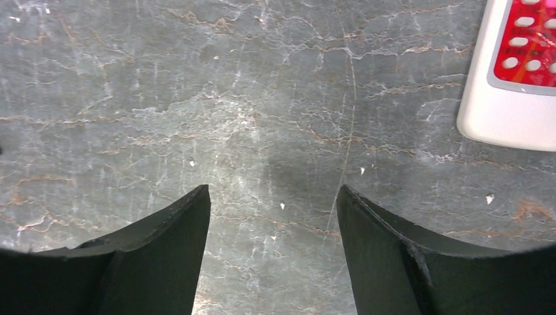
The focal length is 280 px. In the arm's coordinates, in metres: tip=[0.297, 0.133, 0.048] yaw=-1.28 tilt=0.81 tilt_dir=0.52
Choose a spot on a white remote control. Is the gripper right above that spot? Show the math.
White remote control: at (506, 116)
Going straight down, the gripper lands at: (288, 177)
Gap right in the image: about 0.115 m
Gap up in the image: about 0.040 m
Image right, in the arm's axes = (cos(yaw), sin(yaw)) = (cos(-1.28), sin(-1.28)) = (0.287, -0.958)
Image up, in the arm's axes = (-sin(yaw), cos(yaw)) = (0.958, 0.287)
Move = gap right * image right + gap up * image up = 0.115 * (0.287, -0.958) + 0.040 * (0.958, 0.287) = (0.071, -0.099) m
Target = tip + move = (0.297, 0.133) + (0.071, -0.099) = (0.368, 0.034) m
Length of the move = sqrt(0.071^2 + (-0.099)^2) = 0.122 m
Lined up (within 0.02 m)? 0.122 >= 0.02, so no
